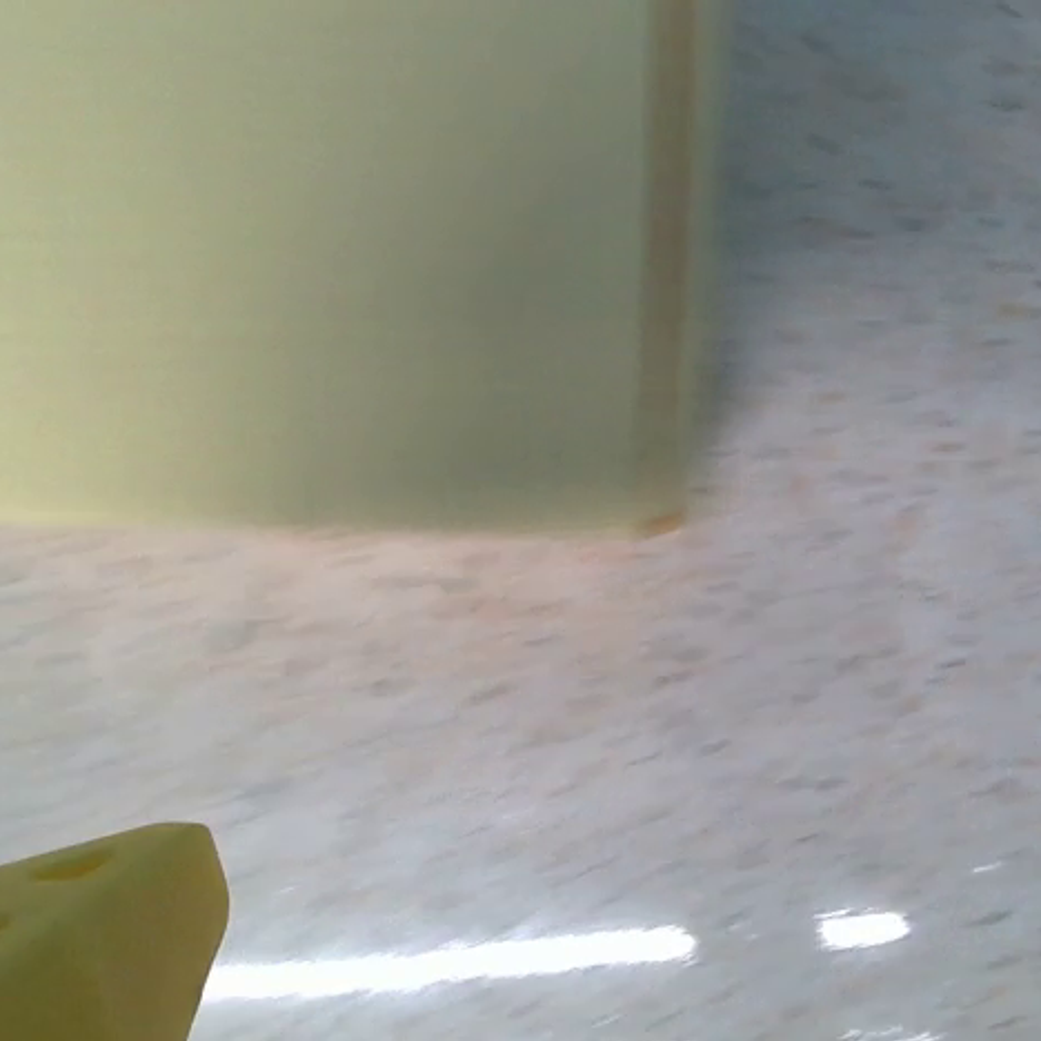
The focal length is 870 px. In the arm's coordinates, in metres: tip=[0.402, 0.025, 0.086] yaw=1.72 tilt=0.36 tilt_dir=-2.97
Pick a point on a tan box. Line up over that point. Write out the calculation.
Tan box: at (276, 261)
Where the gripper would land: (653, 678)
Gap right in the picture ≈ -0.052 m
Gap up in the picture ≈ 0.072 m
Picture right, in the arm's axes = (cos(yaw), sin(yaw)) = (cos(1.72), sin(1.72)) = (-0.149, 0.989)
Picture up, in the arm's axes = (-sin(yaw), cos(yaw)) = (-0.989, -0.149)
Move = gap right × picture right + gap up × picture up = -0.052 × (-0.149, 0.989) + 0.072 × (-0.989, -0.149) = (-0.063, -0.062) m
Goal = tip + move = (0.402, 0.025) + (-0.063, -0.062) = (0.339, -0.037) m
Distance to move = √((-0.063)² + (-0.062)²) = 0.088 m
Already lined up (within 0.02 m)? 0.088 ≥ 0.02, so no
